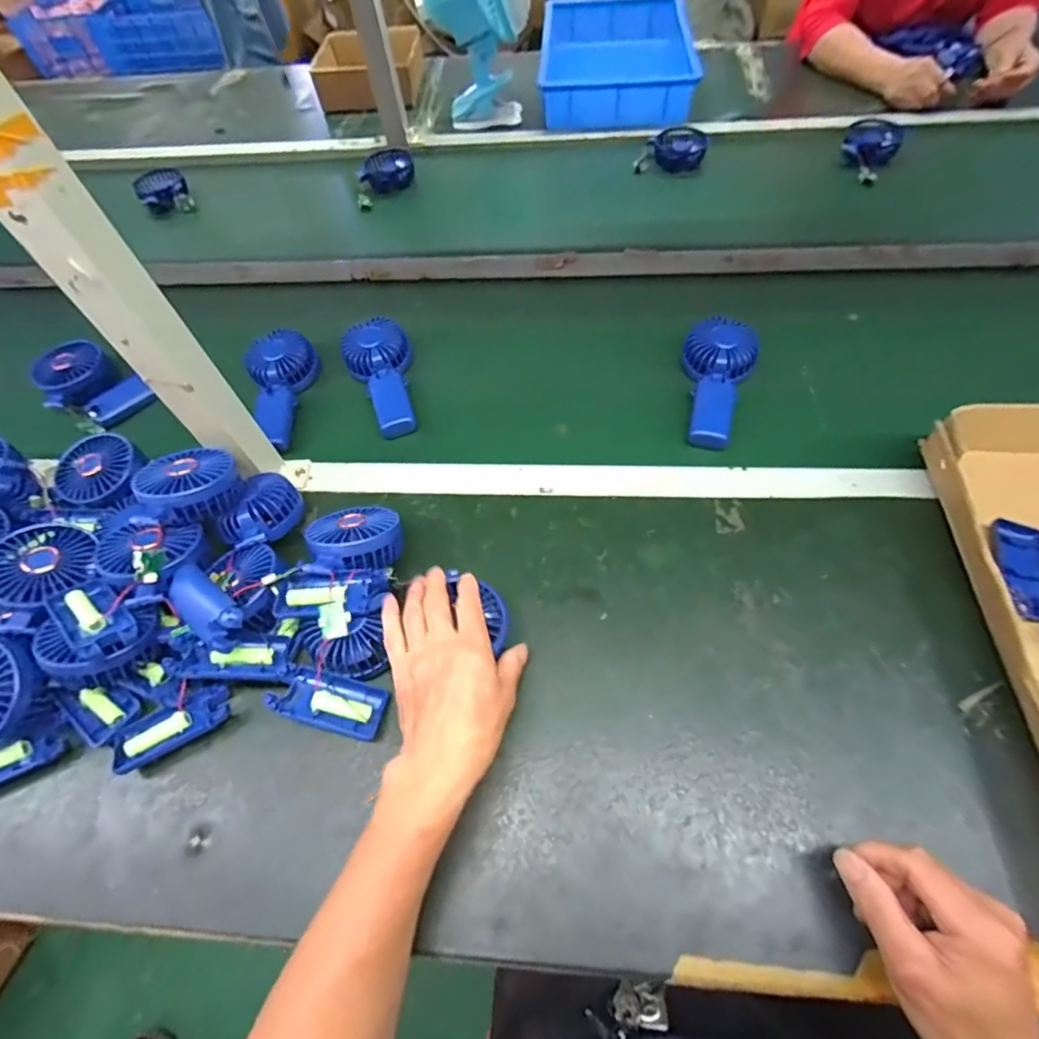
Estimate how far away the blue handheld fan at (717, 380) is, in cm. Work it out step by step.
Edges: (730, 318), (691, 446)
Physical size ~ 15.8 cm
Size in the image = sqrt((730 - 691)**2 + (446 - 318)**2) = 134 px
Focal length ~ 540 px
Distance = focal length * physical size / size in the image = 540 * 15.8 / 134 = 63.7 cm
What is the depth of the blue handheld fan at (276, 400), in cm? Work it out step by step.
Edges: (302, 334), (263, 431)
Physical size ~ 13.4 cm
Size in the image = sqrt((302 - 263)**2 + (431 - 334)**2) = 105 px
Distance = focal length * physical size / size in the image = 540 * 13.4 / 105 = 68.9 cm
